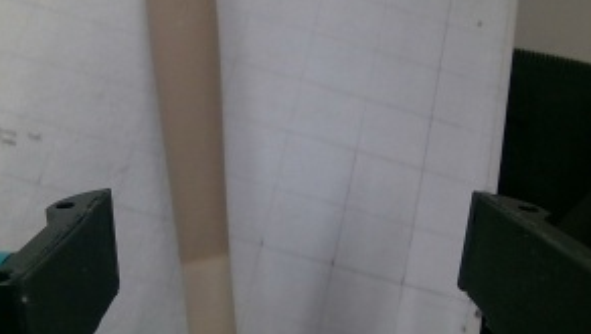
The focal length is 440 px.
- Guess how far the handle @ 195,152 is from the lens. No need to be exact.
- approximately 5 inches
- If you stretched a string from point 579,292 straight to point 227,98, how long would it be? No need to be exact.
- approximately 4 inches
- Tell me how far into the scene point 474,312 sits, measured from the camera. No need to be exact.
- approximately 6 inches
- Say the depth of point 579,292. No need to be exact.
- approximately 3 inches
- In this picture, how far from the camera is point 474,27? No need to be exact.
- approximately 7 inches
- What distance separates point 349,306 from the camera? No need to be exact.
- approximately 5 inches
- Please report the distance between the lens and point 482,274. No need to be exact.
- approximately 4 inches
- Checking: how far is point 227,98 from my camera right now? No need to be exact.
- approximately 6 inches
